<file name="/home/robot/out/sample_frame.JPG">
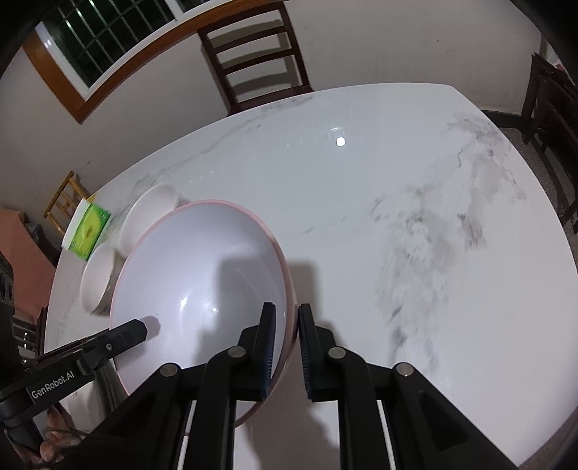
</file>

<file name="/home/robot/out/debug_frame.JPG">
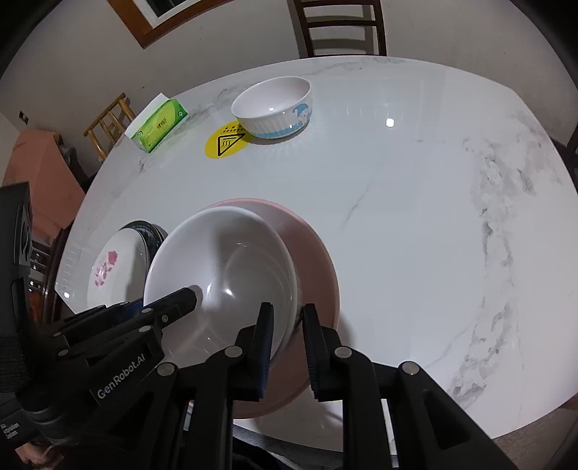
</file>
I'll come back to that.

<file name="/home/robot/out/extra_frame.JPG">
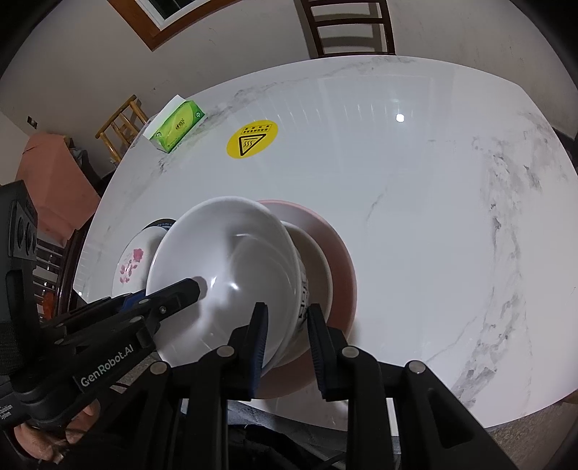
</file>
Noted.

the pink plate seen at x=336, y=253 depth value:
14.3 centimeters
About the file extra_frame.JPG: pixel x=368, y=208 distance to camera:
23.3 centimeters
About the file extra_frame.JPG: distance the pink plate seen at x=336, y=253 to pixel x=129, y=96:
174.0 centimeters
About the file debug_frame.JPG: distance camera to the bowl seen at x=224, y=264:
17.2 centimeters
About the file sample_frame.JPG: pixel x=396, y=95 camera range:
31.8 centimeters
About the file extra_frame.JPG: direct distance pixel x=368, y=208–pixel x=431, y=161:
11.6 centimeters
